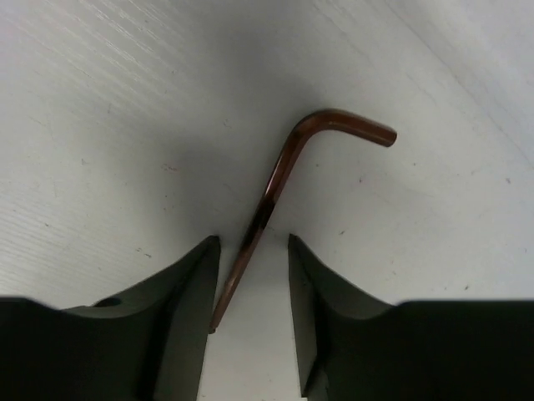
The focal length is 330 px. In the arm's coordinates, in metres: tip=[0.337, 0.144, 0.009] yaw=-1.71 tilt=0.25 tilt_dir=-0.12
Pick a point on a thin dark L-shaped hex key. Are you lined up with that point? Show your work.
Thin dark L-shaped hex key: at (338, 120)
Where the gripper would land: (253, 241)
Error right in the picture ≈ 0.030 m
Error up in the picture ≈ 0.060 m
Picture right, in the arm's axes = (cos(yaw), sin(yaw)) = (cos(-1.71), sin(-1.71)) = (-0.139, -0.990)
Picture up, in the arm's axes = (-sin(yaw), cos(yaw)) = (0.990, -0.139)
Move = error right · picture right + error up · picture up = 0.030 · (-0.139, -0.990) + 0.060 · (0.990, -0.139) = (0.055, -0.038) m
New position = tip + move = (0.337, 0.144) + (0.055, -0.038) = (0.392, 0.106) m
Distance to move = √(0.055² + (-0.038)²) = 0.067 m
Lined up (within 0.02 m)? 0.067 ≥ 0.02, so no
